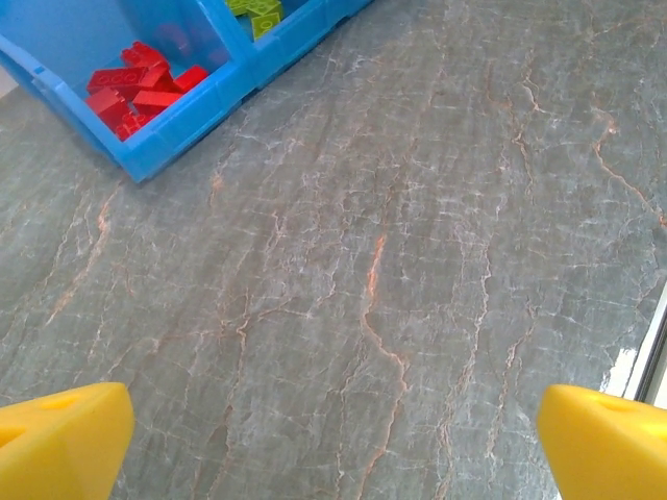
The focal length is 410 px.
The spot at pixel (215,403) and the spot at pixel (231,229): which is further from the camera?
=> the spot at pixel (231,229)
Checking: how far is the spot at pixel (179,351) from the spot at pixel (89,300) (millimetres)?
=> about 101 mm
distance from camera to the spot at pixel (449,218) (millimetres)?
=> about 337 mm
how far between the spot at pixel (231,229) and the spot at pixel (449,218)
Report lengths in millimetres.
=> about 186 mm
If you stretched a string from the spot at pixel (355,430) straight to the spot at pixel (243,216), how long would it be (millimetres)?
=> about 201 mm
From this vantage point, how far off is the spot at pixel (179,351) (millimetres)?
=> about 310 mm
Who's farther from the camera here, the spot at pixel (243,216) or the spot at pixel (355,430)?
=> the spot at pixel (243,216)
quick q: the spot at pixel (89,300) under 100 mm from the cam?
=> no
